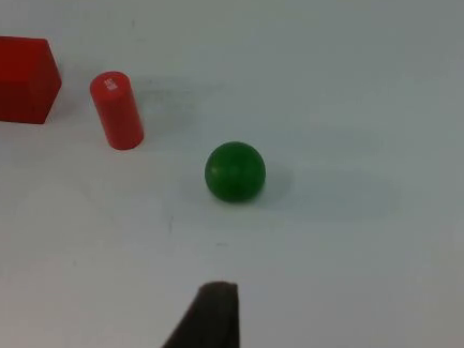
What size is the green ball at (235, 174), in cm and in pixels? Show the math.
True span: about 4.2 cm
Endpoints: (235, 141), (235, 201)
Apparent span = 201 - 141 = 60 px
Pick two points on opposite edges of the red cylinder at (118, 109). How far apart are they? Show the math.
True span: about 2.7 cm
Endpoints: (99, 116), (135, 104)
Apparent span = sqrt((135 - 99)^2 + (116 - 104)^2) = 38 px
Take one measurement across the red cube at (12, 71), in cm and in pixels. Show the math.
True span: about 6.6 cm
Endpoints: (10, 121), (15, 37)
Apparent span = sqrt((15 - 10)^2 + (121 - 37)^2) = 84 px
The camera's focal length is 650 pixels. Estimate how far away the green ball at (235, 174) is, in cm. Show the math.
Depth = focal length * true span / apparent span = 650 * 4.2 / 60 = 45.5 cm
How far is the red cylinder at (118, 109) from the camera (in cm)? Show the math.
Depth = focal length * true span / apparent span = 650 * 2.7 / 38 = 46.2 cm
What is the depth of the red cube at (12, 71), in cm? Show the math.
Depth = focal length * true span / apparent span = 650 * 6.6 / 84 = 51.1 cm
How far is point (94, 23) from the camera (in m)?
0.611
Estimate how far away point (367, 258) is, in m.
0.441
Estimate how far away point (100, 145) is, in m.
0.513
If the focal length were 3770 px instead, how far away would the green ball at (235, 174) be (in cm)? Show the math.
Depth = focal length * true span / apparent span = 3770 * 4.2 / 60 = 263.9 cm
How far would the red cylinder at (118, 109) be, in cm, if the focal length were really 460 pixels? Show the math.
Depth = focal length * true span / apparent span = 460 * 2.7 / 38 = 32.7 cm
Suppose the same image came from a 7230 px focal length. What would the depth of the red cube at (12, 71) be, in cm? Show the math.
Depth = focal length * true span / apparent span = 7230 * 6.6 / 84 = 568.1 cm
